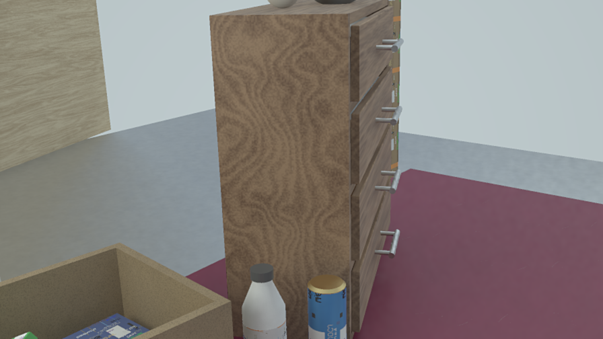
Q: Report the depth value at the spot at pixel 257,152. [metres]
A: 0.913 m
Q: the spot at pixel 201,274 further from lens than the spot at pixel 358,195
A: yes
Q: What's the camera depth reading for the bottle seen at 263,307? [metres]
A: 0.819 m
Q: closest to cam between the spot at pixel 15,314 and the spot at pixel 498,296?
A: the spot at pixel 15,314
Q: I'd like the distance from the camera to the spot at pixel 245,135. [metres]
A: 0.909 m
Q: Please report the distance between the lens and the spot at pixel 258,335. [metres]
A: 0.825 m
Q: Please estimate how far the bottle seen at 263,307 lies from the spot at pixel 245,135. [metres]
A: 0.241 m
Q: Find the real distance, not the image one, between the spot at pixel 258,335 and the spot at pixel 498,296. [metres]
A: 0.485 m
